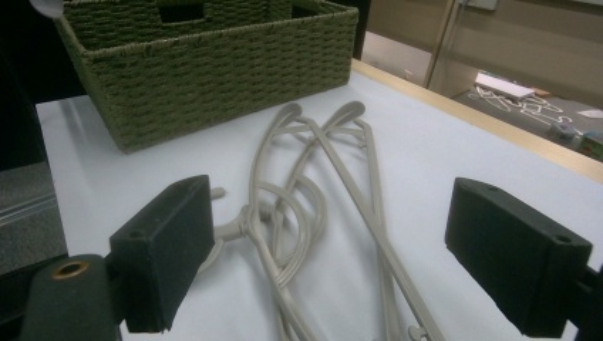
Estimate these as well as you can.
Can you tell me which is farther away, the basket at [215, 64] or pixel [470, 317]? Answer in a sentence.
That would be the basket at [215, 64].

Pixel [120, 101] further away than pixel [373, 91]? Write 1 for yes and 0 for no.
0

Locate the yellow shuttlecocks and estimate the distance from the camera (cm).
I can't find the yellow shuttlecocks in this picture.

